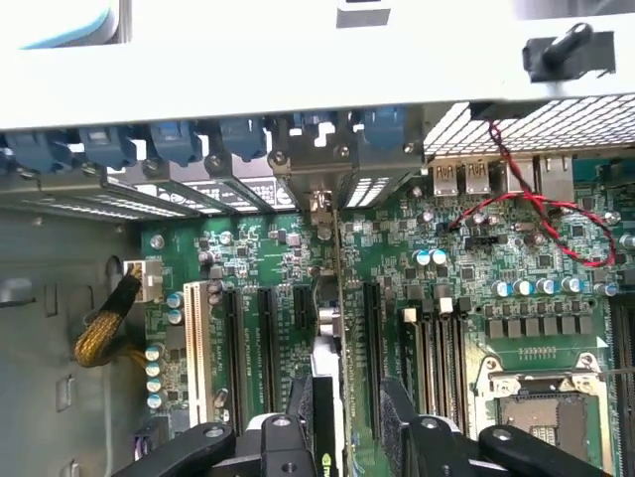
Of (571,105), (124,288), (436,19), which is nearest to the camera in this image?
(571,105)

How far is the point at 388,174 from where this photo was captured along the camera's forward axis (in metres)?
0.132

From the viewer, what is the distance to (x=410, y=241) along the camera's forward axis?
0.232 metres

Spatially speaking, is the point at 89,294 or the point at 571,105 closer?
the point at 571,105

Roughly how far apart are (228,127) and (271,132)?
0.017 m

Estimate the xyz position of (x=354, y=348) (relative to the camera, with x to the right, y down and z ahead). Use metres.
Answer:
(0.022, 0.062, 0.231)

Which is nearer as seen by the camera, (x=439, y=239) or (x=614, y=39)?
(x=614, y=39)

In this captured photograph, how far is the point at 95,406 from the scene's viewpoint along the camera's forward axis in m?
0.194

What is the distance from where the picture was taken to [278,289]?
233 millimetres

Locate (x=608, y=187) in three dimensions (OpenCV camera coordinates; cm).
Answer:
(17.2, -3.3, 22.7)

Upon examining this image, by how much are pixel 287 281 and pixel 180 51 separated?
6.48 inches

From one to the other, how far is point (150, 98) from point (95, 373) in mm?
167

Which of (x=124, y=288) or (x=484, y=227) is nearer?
(x=124, y=288)

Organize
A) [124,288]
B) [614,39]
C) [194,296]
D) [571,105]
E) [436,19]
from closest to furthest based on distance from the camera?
1. [614,39]
2. [571,105]
3. [124,288]
4. [194,296]
5. [436,19]

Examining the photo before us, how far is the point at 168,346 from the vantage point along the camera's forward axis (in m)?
0.231

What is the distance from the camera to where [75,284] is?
0.608 ft

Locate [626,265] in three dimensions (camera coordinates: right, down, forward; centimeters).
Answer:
(18.3, 1.3, 22.8)

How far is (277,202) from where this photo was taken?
23.1cm

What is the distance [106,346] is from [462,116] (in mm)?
173

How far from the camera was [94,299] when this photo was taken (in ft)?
0.655

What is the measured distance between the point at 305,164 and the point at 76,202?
91 mm

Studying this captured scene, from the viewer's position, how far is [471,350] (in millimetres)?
230
